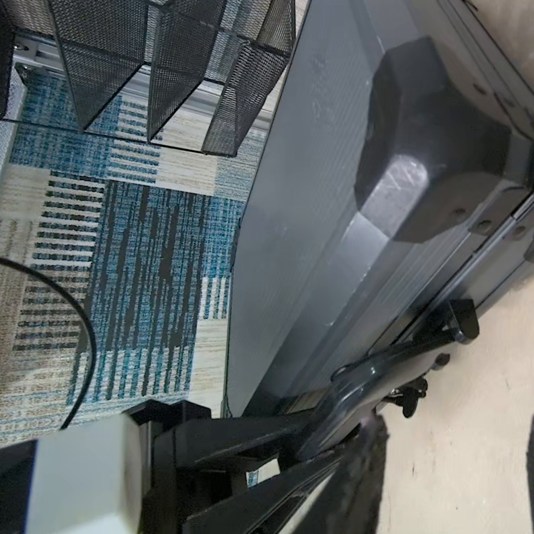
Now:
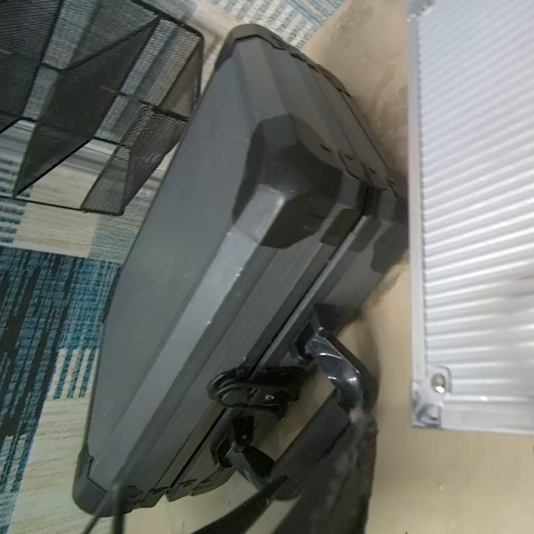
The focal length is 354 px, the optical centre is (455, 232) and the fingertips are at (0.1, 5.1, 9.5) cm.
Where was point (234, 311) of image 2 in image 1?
[358, 311]
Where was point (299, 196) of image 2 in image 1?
[451, 172]
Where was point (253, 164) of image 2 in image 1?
[381, 120]
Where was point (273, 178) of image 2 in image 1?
[414, 144]
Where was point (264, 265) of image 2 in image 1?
[396, 263]
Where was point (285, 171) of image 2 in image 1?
[431, 133]
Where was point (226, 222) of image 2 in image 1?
[348, 202]
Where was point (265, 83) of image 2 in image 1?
out of view
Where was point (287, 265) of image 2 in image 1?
[423, 261]
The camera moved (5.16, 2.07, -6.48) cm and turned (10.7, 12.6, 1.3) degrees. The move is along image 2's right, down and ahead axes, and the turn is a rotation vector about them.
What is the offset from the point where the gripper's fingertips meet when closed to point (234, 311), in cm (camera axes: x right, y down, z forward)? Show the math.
In image 1: (358, 311)
Lens distortion: small
With the camera's turn undone = (358, 311) rotated by (-10.7, -12.6, -1.3) degrees = (260, 400)
Parallax in y = 400 − 311 = 89 px
Pixels from centre = 400 − 232 = 168 px
Depth = (focal length × move down − pixels from centre × move ahead) ÷ parallax = (354 × 2.07 − 168 × (-6.48)) ÷ 89 = (732.78 − (-1088.64)) ÷ 89 = 1821.42 ÷ 89 = 20.5 cm
Right of the camera ≈ -12.9 cm
Down from the camera ≈ 4.3 cm
From the fingertips = (right, down, depth) − fingertips = (-12.9, 4.3, 20.5) − (0.1, 5.1, 9.5) = (-13.0, -0.8, 11.0) cm
Is that point where the fingertips would close? no
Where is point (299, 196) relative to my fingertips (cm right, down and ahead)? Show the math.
In image 1: (451, 172)
Lens distortion: small
With the camera's turn undone = (451, 172) rotated by (-10.7, -12.6, -1.3) degrees = (371, 239)
Parallax in x = 371 − 299 = 72 px
Pixels from centre = 371 − 455 = -84 px
Depth = (focal length × move right − pixels from centre × move ahead) ÷ parallax = (354 × 5.16 − (-84) × (-6.48)) ÷ 72 = (1826.64 − 544.32) ÷ 72 = 1282.32 ÷ 72 = 17.8 cm
Right of the camera = (x − centre x) × depth ÷ focal length = (299 − 455) × 17.8 ÷ 354 = -7.8 cm
Down from the camera = (y − centre y) × depth ÷ focal length = (196 − 232) × 17.8 ÷ 354 = -1.8 cm
From the fingertips = (right, down, depth) − fingertips = (-7.8, -1.8, 17.8) − (0.1, 5.1, 9.5) = (-7.9, -6.9, 8.3) cm
Is that point where the fingertips would close? no
